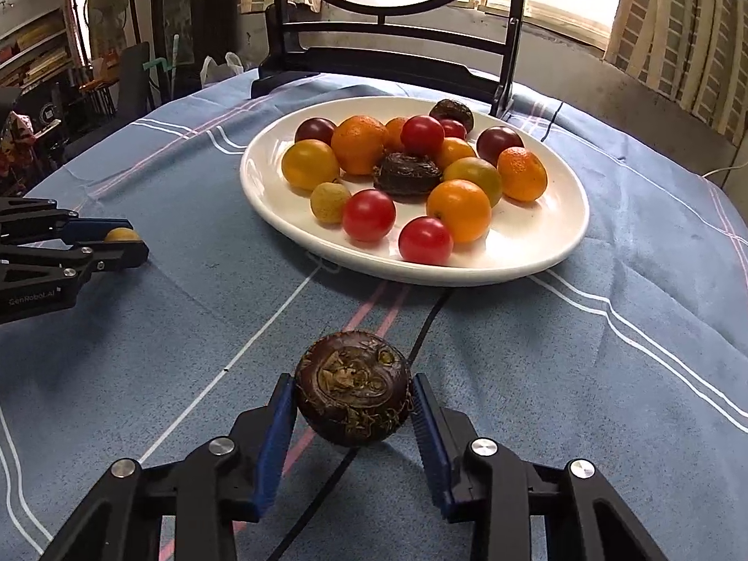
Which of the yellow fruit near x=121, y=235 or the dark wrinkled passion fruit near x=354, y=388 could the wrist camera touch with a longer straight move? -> the yellow fruit
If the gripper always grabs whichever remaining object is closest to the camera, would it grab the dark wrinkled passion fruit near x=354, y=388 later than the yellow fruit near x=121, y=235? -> no
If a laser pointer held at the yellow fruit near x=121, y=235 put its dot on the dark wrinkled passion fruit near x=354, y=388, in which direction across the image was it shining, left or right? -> right
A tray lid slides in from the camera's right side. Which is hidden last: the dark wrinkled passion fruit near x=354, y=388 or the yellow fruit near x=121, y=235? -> the yellow fruit
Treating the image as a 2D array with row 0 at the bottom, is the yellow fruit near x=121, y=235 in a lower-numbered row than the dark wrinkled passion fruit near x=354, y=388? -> no
